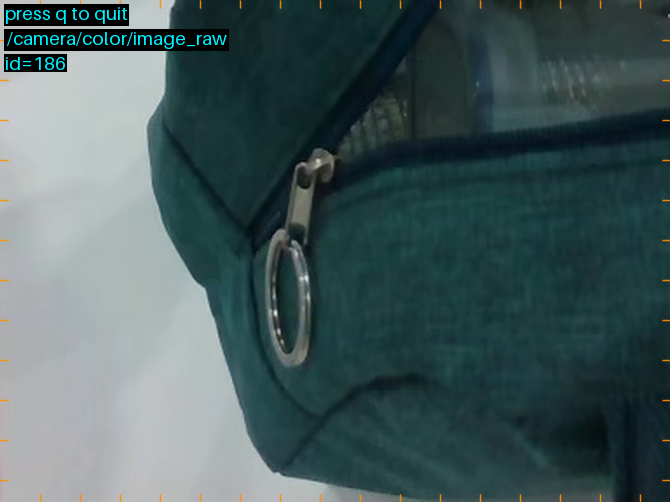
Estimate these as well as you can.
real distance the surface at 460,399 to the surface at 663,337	0.041 m
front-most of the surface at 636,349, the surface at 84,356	the surface at 636,349
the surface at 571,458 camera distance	0.194 m
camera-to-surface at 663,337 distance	0.173 m
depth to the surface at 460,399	0.197 m
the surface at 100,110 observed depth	0.530 m
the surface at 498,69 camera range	0.218 m
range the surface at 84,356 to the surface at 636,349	0.290 m
